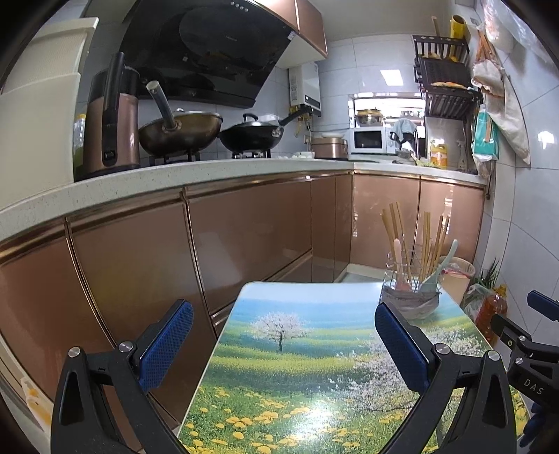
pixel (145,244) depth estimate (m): 0.36
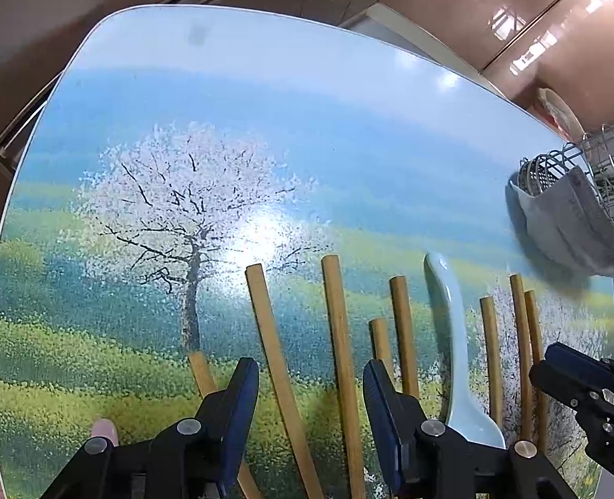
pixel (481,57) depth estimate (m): 0.86
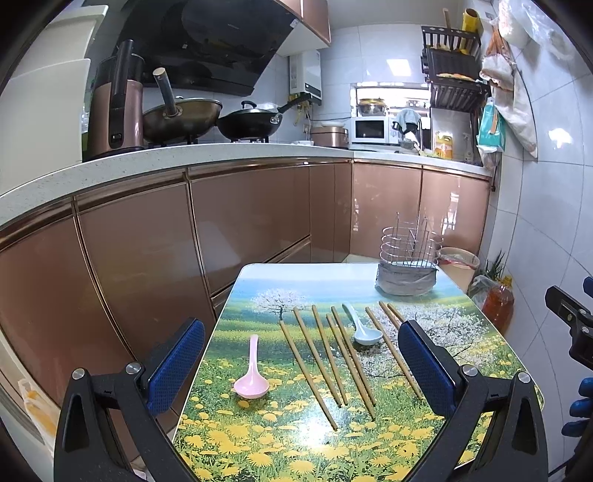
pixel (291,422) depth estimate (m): 0.24
